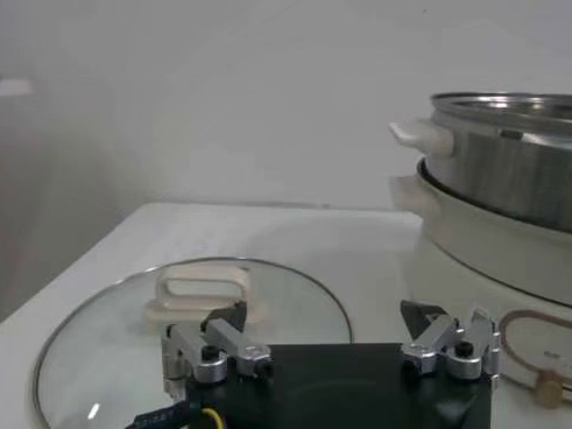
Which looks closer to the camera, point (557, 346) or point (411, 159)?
point (557, 346)

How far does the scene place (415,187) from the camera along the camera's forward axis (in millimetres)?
362

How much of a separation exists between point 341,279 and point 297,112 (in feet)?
1.01

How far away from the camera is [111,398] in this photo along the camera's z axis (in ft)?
1.00

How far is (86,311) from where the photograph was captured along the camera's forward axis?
0.41 m

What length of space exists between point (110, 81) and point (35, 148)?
19.9cm

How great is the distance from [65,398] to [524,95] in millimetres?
563

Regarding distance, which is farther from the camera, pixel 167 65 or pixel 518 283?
pixel 167 65

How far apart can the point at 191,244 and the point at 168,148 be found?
0.22 meters

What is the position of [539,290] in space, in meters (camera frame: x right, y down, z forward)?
(0.189, 0.057, 0.275)

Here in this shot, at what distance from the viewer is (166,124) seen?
2.211 feet

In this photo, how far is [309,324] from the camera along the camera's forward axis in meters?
0.39

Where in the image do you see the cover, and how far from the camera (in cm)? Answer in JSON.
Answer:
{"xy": [104, 349], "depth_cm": 35.4}

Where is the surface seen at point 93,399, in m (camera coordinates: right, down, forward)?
(-0.151, 0.145, 0.303)

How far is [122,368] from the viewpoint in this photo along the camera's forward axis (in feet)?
1.09

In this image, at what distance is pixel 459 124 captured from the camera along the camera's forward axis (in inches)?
11.82

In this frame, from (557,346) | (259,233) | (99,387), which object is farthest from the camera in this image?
(259,233)

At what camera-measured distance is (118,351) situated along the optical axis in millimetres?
353

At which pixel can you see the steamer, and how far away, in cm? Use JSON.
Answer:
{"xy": [558, 157], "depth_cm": 24.2}
